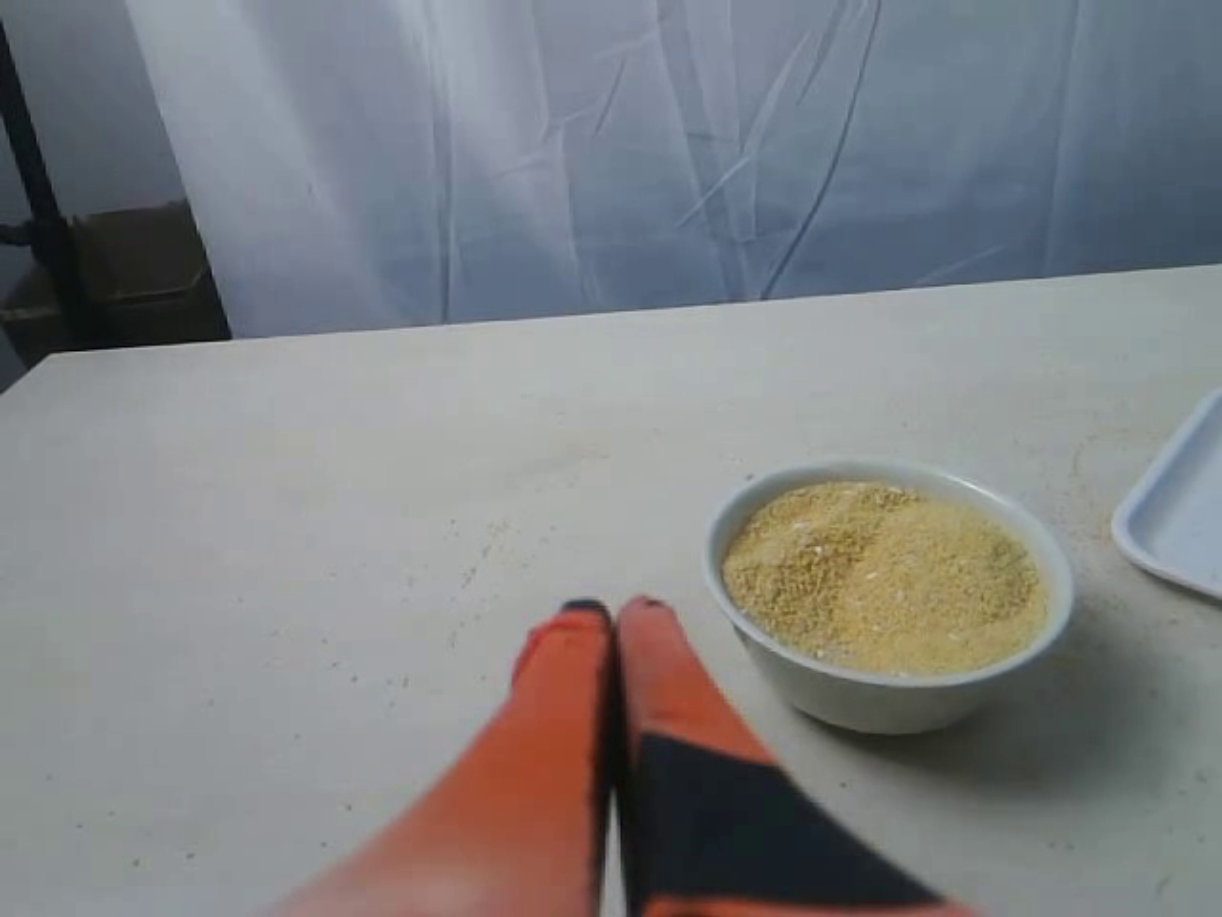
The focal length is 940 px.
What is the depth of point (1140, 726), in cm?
33.6
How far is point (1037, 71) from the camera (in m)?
0.718
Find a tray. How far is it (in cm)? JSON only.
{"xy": [1169, 524], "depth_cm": 42.6}
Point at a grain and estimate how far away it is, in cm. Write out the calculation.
Position in the image: (871, 577)
Edges: (732, 544), (1044, 617)
Size in the image = √((1044 - 732)² + (617 - 544)²) = 320 px
True size ≈ 11.0 cm
Distance = focal length · true size / size in the image = 940 · 11.0 / 320 = 32.3 cm
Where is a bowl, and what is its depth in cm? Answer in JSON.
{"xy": [863, 702], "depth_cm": 30.1}
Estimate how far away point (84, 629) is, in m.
0.433
